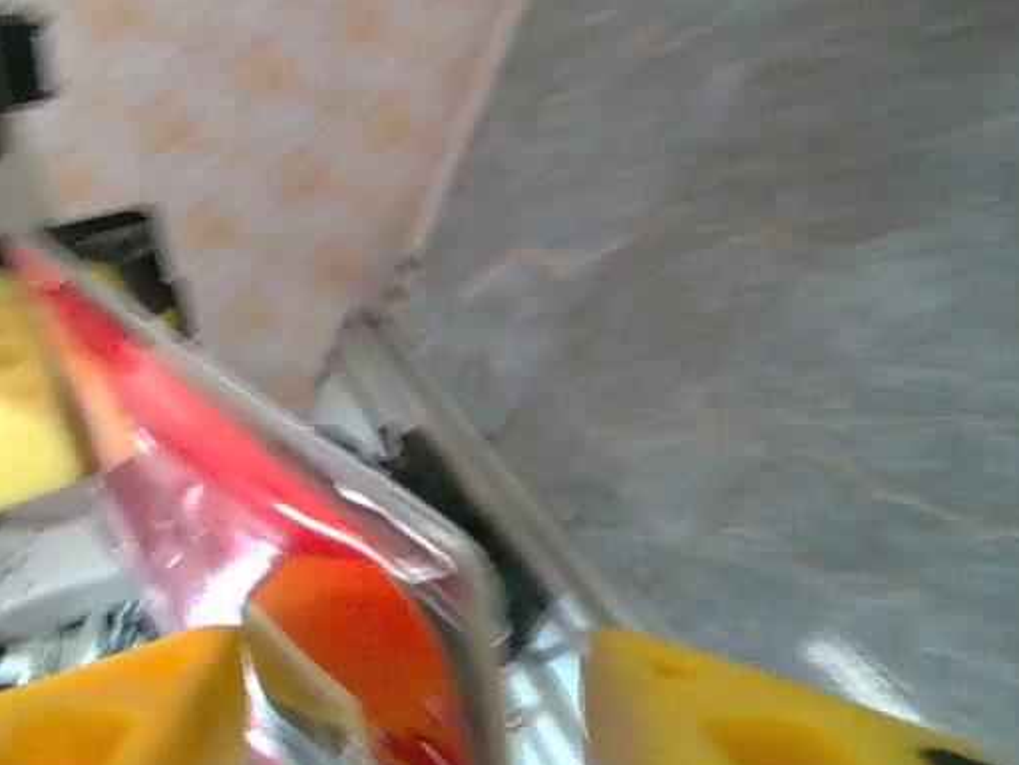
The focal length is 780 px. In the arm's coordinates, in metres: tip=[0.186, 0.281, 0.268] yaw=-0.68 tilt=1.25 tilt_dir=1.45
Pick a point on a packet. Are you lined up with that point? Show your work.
Packet: pixel (341, 596)
Going straight down, the gripper lands at: (421, 662)
Error right in the image ≈ 0.017 m (measured in the arm's xy plane; from this camera angle, the point appears left of the landing spot)
Error up in the image ≈ 0.003 m
Image right, in the arm's axes = (cos(yaw), sin(yaw)) = (cos(-0.68), sin(-0.68)) = (0.778, -0.629)
Image up, in the arm's axes = (-sin(yaw), cos(yaw)) = (0.629, 0.778)
Move = error right × image right + error up × image up = 0.017 × (0.778, -0.629) + 0.003 × (0.629, 0.778) = (0.015, -0.008) m
Target = tip + move = (0.186, 0.281) + (0.015, -0.008) = (0.201, 0.273) m
Length of the move = √(0.015² + (-0.008)²) = 0.017 m
Lined up (within 0.02 m)? 0.017 < 0.02, so yes
